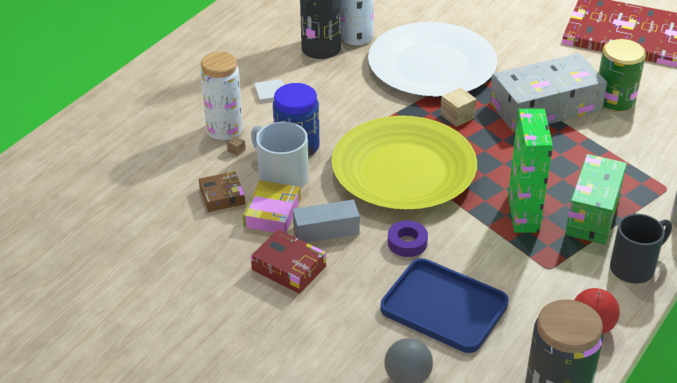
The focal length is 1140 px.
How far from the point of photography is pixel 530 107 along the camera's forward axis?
6.412 ft

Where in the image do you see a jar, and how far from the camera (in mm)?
[221, 96], 1901 mm

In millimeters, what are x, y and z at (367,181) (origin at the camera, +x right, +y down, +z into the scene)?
(48, -16, 1881)

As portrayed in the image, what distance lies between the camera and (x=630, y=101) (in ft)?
6.60

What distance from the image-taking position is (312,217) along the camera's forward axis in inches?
69.54

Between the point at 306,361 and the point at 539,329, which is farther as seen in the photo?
the point at 306,361

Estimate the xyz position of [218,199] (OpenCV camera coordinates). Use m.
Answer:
(-0.193, 0.012, 1.825)

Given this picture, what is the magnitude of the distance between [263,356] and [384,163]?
455 millimetres

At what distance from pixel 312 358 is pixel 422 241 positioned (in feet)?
0.90

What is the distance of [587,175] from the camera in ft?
5.85

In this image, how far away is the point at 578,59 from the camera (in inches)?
80.03

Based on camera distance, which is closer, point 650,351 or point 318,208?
point 318,208

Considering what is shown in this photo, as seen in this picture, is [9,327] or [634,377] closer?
[9,327]

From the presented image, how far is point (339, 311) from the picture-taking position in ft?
5.48

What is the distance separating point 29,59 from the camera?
3.41 metres

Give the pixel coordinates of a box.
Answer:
(271, 207)

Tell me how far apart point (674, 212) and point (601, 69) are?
32.6 centimetres

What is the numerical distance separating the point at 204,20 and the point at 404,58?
1.360ft

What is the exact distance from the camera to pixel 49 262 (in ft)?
5.75
